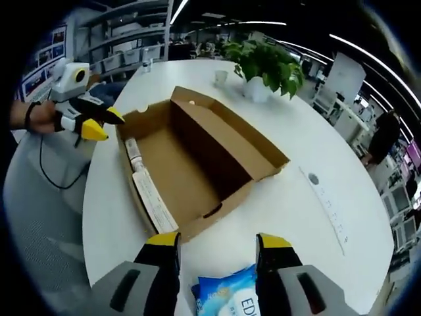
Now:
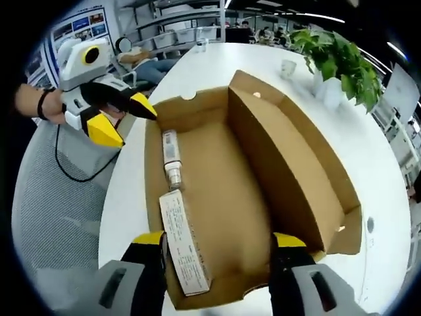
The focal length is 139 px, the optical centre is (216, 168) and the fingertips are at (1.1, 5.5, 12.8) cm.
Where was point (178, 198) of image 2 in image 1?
[146, 172]
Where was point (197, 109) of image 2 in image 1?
[149, 119]
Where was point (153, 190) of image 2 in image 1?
[127, 172]
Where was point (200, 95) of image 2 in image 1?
[150, 107]
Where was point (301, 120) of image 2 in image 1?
[228, 115]
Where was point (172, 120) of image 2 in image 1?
[131, 129]
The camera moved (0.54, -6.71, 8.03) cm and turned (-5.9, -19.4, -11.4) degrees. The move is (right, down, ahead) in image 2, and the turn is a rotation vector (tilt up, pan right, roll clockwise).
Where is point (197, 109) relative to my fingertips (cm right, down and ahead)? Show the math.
In image 1: (149, 119)
Lens distortion: too large to triangulate
Depth by eye ≈ 25.0 cm
Right of the camera ≈ -3.8 cm
Down from the camera ≈ -11.4 cm
From the fingertips = (right, down, depth) - fingertips = (-3.8, -11.4, 25.0) - (1.1, 5.5, 12.8) = (-4.9, -16.9, 12.2) cm
Between the fingers? no
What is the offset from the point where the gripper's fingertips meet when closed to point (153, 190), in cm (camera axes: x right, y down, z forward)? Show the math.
In image 1: (127, 172)
Lens distortion: too large to triangulate
Depth by eye ≈ 14.9 cm
Right of the camera ≈ -7.4 cm
Down from the camera ≈ 2.6 cm
From the fingertips = (right, down, depth) - fingertips = (-7.4, 2.6, 14.9) - (1.1, 5.5, 12.8) = (-8.5, -2.9, 2.1) cm
Between the fingers? no
